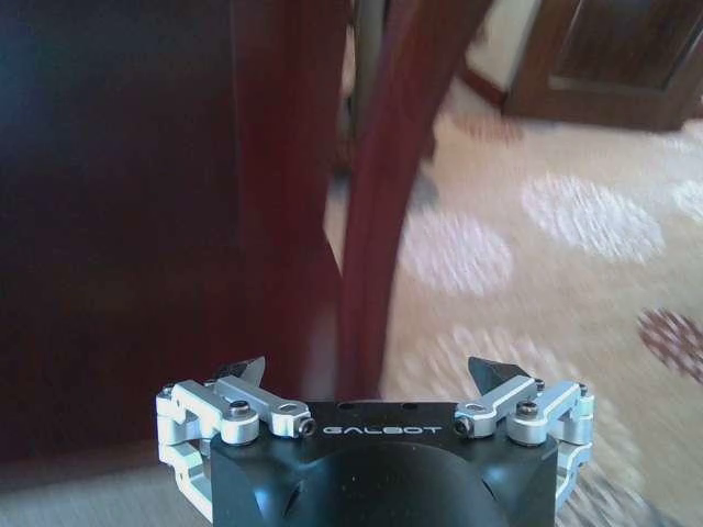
Which of the curved table leg near [368, 221] and the spot at [392, 383] is at the greater distance from the camera? Answer in a sentence.
Answer: The spot at [392, 383] is further away.
At what distance from the camera does the spot at [670, 29] appear? Round it. Tell me briefly.
Answer: Close to 63 inches.
What's the range from the camera to the spot at [668, 139]? Round it. Tell me briefly.
Answer: Approximately 72 inches.
What's the camera's distance to the spot at [413, 236]? Round it. Answer in a sentence.
Answer: The spot at [413, 236] sits about 42 inches away.
distance from camera to the spot at [582, 369]? Round it. Answer in a sentence.
Answer: The camera is 33 inches from the spot at [582, 369].
Give me the depth of the spot at [544, 253]. Round it. Tell me briefly.
Answer: Around 44 inches.
Measure the straight-line distance from the curved table leg near [368, 221] to the spot at [582, 369]. Round it. Tell me briefly.
Answer: approx 25 inches
